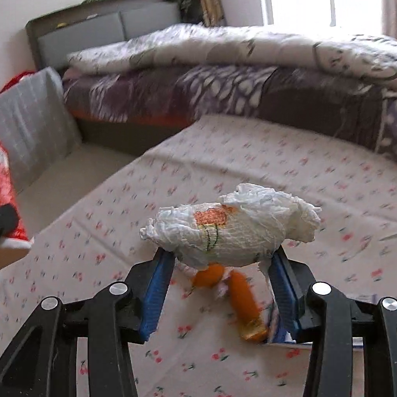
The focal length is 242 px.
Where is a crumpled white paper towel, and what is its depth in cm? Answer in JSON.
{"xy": [233, 229], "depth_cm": 9.8}
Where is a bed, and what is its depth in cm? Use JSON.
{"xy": [260, 85], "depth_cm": 49.6}
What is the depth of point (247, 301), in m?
0.205
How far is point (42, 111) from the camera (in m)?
0.949
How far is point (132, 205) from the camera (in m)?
0.354
